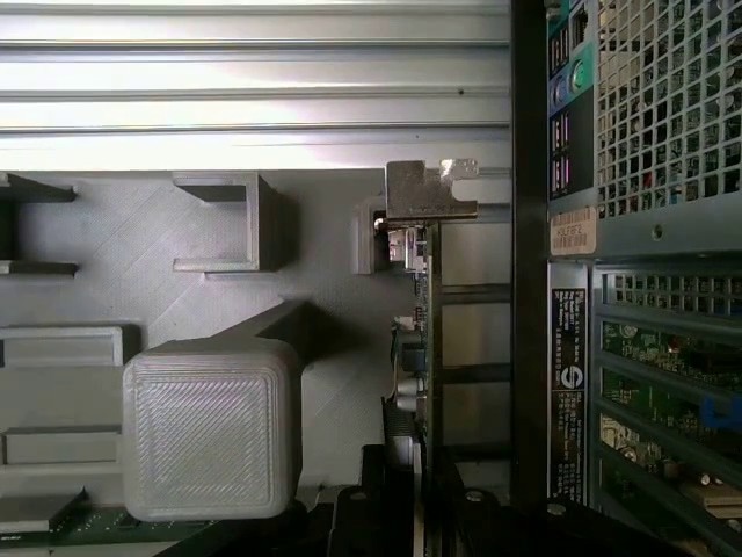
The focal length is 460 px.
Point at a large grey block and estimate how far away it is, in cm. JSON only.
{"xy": [210, 431], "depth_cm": 7.7}
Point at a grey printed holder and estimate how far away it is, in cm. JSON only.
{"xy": [140, 231], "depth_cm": 20.9}
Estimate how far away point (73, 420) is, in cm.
20.8
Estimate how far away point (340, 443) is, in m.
0.22
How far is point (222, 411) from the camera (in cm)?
7.7
